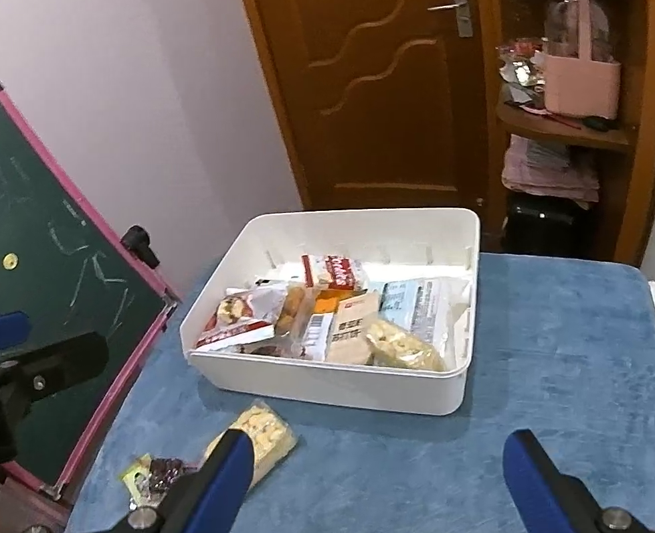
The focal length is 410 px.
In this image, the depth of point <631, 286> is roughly 42 cm.
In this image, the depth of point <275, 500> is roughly 34 cm.
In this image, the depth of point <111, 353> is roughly 73 cm.
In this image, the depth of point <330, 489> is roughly 34 cm.
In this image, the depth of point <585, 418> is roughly 32 cm.
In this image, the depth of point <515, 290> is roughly 47 cm.
